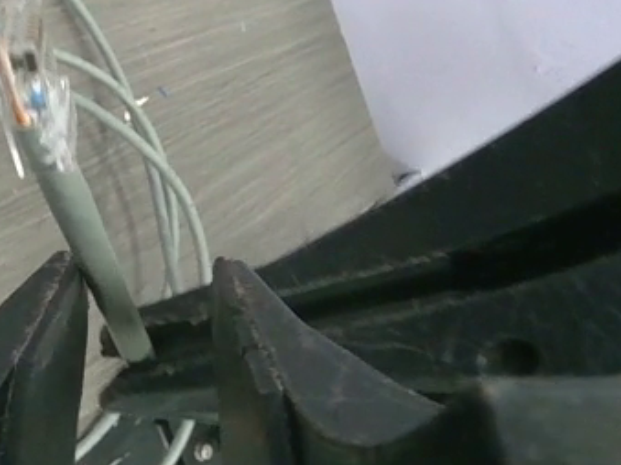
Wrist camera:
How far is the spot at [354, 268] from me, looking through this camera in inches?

~6.2 inches

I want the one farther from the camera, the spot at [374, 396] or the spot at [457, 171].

the spot at [457, 171]

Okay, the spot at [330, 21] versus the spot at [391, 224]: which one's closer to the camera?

the spot at [391, 224]

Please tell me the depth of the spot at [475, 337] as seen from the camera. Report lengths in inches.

~5.8 inches

